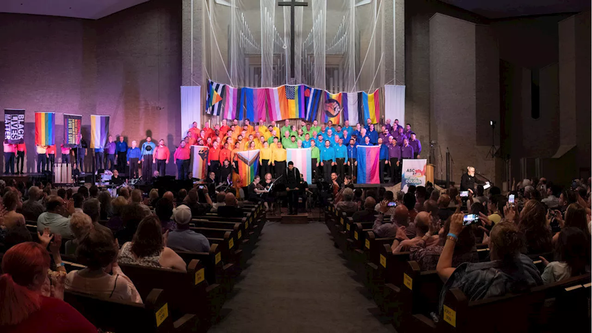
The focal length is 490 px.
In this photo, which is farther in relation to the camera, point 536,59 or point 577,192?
point 536,59

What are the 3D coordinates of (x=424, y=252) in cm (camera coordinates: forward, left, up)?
(381, -100, -67)

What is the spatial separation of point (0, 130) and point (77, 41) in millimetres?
4227

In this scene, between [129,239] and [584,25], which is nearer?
[129,239]

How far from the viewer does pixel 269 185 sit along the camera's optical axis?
12383 millimetres

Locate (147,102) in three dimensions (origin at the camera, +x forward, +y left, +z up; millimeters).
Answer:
(18328, 5558, 2385)

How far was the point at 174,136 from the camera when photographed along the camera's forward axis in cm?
1820

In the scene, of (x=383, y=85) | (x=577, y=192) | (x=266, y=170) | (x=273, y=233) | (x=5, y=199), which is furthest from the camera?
(x=383, y=85)

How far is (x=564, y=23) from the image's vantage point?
16.1m

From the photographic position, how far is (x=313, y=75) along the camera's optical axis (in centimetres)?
1792

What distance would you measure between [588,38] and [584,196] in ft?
35.7

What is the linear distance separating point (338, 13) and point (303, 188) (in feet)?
31.5

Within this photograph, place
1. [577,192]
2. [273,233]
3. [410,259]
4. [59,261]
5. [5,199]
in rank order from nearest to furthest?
[59,261] < [410,259] < [5,199] < [577,192] < [273,233]

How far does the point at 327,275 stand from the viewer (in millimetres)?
6102

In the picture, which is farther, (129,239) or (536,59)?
(536,59)

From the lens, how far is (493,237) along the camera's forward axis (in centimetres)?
280

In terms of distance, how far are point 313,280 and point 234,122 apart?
1123 centimetres

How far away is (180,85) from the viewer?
60.4ft

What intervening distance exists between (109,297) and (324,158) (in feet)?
41.4

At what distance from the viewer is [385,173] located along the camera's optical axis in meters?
15.6

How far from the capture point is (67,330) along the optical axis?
1.62 meters

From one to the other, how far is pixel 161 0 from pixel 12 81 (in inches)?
243

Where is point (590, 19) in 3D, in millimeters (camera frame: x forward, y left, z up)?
(15547, -9379, 4671)
